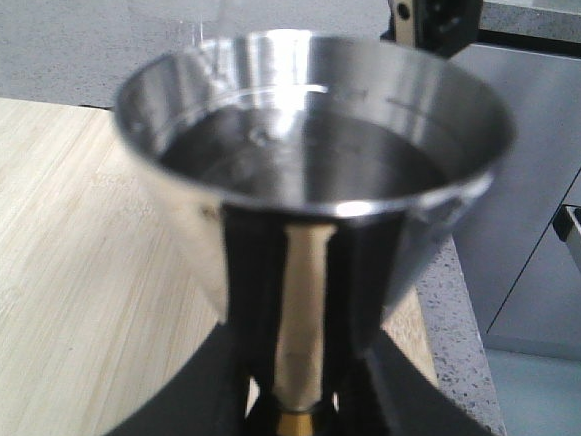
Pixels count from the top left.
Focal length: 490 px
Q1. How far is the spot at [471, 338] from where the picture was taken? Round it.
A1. Roughly 0.23m from the viewpoint.

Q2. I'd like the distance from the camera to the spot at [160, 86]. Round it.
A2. The camera is 0.08m from the spot at [160, 86].

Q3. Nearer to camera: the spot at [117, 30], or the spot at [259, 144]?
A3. The nearer one is the spot at [259, 144].

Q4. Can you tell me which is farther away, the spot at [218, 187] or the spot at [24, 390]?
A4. The spot at [24, 390] is deeper.

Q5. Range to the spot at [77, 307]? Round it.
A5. The depth is 0.20m.

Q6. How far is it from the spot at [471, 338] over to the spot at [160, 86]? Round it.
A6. Looks like 0.19m.

